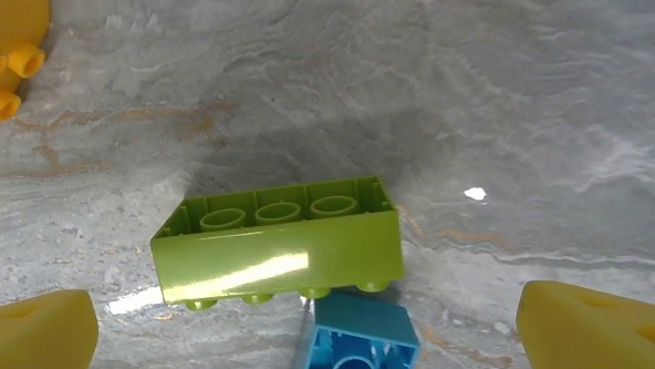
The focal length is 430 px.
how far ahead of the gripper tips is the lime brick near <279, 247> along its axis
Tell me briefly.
It's 18 millimetres.
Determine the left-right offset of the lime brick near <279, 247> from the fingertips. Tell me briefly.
It comes to 7 millimetres left.
